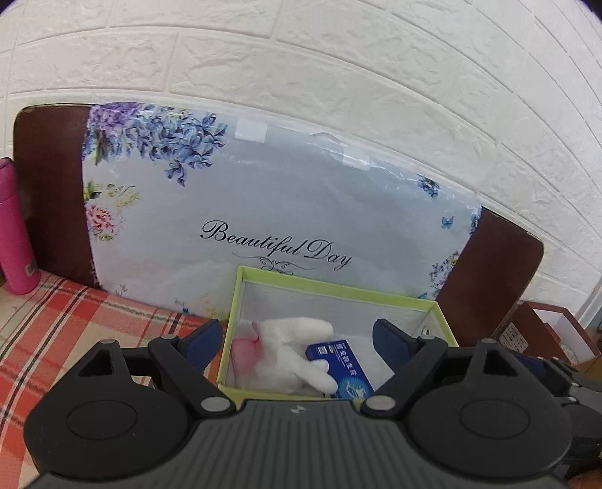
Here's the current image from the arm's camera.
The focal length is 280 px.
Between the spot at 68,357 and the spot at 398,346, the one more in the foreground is the spot at 398,346.
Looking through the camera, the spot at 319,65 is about 9.1 inches away.
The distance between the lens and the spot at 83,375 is 2.5 inches.
